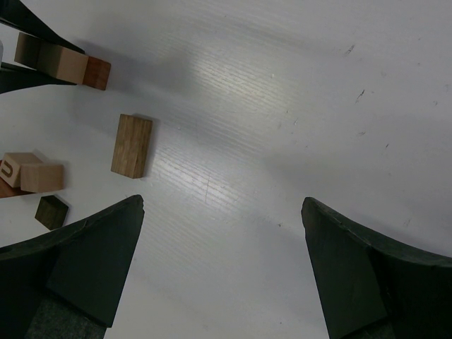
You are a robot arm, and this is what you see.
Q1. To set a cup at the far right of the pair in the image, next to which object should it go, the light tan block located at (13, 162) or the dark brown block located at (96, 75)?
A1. the dark brown block

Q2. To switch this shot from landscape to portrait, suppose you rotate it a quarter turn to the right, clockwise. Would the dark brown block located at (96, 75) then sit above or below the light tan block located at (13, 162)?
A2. below

